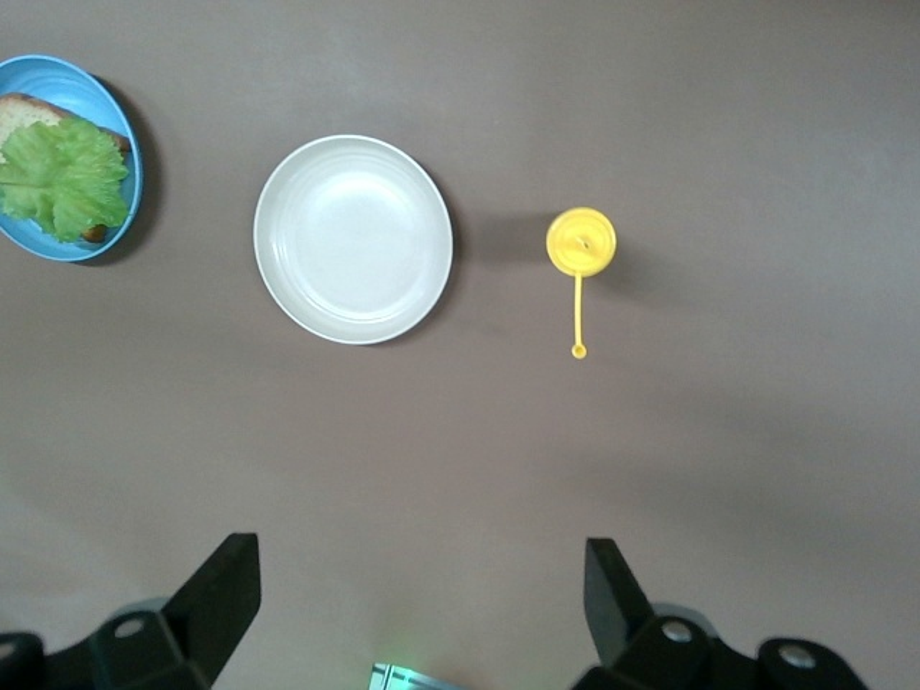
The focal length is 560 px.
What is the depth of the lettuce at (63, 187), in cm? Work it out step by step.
True span ≈ 12.0 cm
Opposite edges: (63, 120), (63, 240)
Span in the image = 240 − 120 = 120 px
Depth = focal length × true span ÷ span in the image = 560 × 12.0 ÷ 120 = 56.0 cm
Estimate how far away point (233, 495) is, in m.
0.65
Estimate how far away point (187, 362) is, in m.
0.62
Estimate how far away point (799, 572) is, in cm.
56.2
